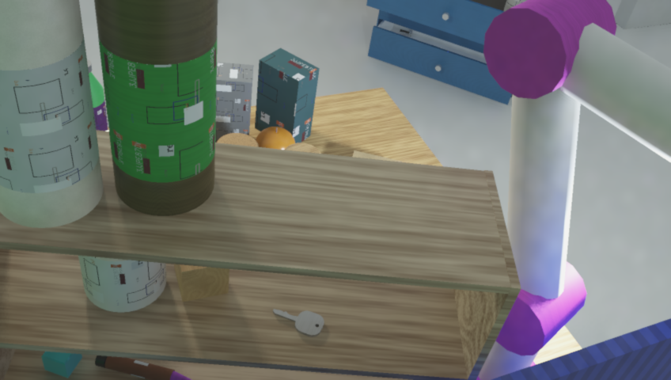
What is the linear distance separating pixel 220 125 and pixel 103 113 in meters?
0.21

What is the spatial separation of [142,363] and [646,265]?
195.9 centimetres

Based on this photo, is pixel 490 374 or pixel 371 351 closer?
pixel 371 351

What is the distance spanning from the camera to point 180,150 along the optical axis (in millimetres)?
559

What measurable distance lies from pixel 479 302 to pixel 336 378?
0.796 ft

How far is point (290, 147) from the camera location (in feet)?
3.83

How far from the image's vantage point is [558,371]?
26.85 inches

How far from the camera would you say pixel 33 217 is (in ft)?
1.86

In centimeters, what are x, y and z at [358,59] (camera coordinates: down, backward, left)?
(-56.1, -299.5, -10.1)

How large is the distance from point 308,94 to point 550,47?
69.4 cm

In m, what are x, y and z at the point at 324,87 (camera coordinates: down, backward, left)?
(-0.414, -2.810, 0.043)

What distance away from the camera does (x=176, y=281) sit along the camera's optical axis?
73.5cm

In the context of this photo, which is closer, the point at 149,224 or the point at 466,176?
the point at 149,224

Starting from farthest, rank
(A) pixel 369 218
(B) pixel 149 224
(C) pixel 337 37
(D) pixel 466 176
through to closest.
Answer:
(C) pixel 337 37 > (D) pixel 466 176 > (A) pixel 369 218 > (B) pixel 149 224

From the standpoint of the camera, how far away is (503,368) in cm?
96.5

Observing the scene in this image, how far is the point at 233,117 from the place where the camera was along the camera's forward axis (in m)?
1.29

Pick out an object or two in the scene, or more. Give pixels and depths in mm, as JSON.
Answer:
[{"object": "cube", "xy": [61, 362], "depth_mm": 776}]

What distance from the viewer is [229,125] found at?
1306 millimetres
